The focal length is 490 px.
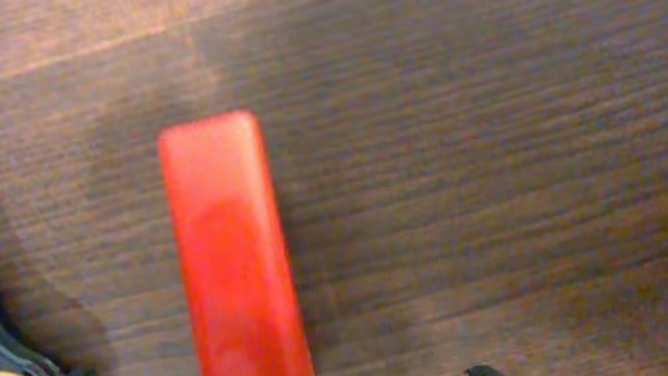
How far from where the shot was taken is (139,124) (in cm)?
13.7

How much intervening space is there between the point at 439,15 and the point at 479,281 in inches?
2.95

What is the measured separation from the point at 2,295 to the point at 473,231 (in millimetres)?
131

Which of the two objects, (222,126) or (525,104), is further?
(525,104)

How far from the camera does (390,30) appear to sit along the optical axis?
0.471 feet

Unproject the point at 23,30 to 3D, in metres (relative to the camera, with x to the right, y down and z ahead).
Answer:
(-0.093, -0.047, 0.141)

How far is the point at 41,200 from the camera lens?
13.2 cm

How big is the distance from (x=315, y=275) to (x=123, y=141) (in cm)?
6.6

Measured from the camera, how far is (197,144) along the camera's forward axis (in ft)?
0.339

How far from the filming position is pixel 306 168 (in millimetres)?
136

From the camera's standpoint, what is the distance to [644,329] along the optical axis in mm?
131

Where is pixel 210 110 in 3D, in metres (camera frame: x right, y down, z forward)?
(-0.035, -0.022, 0.138)

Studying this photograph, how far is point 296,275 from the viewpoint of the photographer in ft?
0.429

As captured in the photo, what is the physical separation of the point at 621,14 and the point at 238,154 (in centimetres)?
11.6

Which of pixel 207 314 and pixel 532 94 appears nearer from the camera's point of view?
pixel 207 314

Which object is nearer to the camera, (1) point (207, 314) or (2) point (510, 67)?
(1) point (207, 314)

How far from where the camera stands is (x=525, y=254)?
134 mm

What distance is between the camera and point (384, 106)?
140 mm

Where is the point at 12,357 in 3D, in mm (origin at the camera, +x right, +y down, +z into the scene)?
(-79, 42, 111)

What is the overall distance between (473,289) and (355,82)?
2.55 inches

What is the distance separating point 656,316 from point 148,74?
0.152 metres
